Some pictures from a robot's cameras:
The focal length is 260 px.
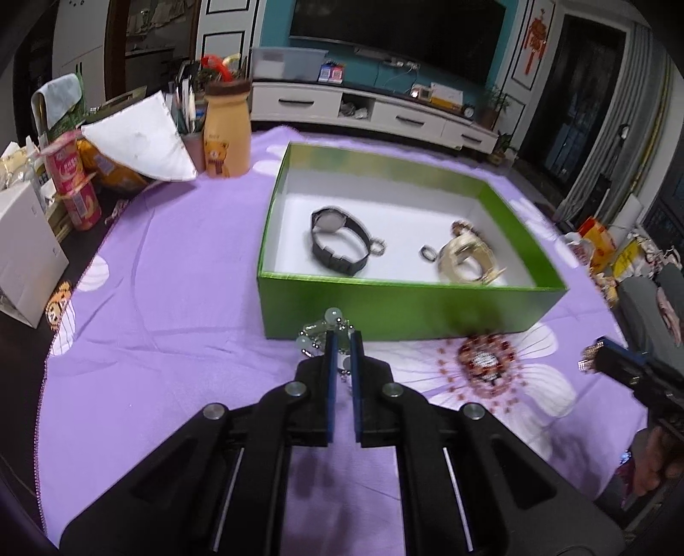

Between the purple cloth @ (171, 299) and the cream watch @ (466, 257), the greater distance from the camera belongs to the cream watch.
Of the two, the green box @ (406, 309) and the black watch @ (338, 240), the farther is the black watch.
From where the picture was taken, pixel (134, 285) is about 18.9 cm away.
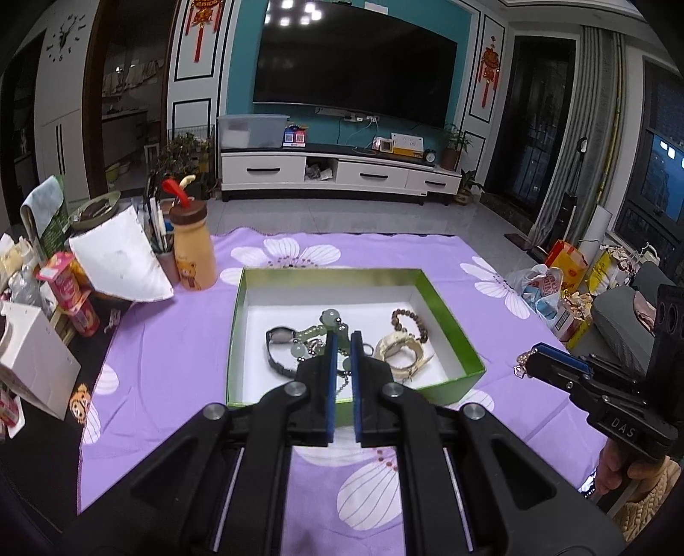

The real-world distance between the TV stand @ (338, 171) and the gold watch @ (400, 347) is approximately 172.6 cm.
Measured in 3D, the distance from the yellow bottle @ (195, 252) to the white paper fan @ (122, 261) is 13.8 cm.
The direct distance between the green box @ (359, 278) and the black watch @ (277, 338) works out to 15.0 cm.
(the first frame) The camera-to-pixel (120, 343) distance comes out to 15.1 cm.
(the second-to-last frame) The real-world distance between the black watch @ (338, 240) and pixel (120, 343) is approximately 23.6 cm.
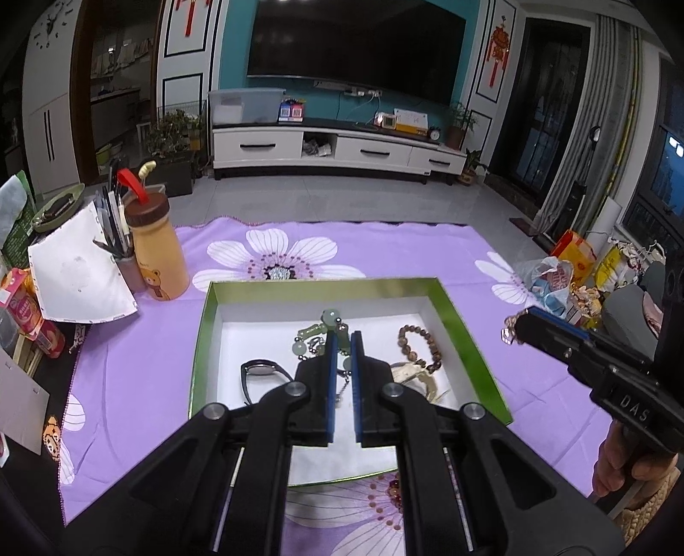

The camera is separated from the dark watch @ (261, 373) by 25.5 cm.
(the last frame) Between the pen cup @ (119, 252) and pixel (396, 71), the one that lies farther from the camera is pixel (396, 71).
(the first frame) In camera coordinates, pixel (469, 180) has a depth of 31.8 cm.
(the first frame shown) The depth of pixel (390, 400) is 7.2 cm.
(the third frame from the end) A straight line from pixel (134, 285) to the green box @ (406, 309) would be 23.8 cm long.
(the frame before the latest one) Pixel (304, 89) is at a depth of 162.8 cm.
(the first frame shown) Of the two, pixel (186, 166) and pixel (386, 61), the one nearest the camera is pixel (186, 166).
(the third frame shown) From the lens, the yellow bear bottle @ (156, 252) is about 26.8 cm away.
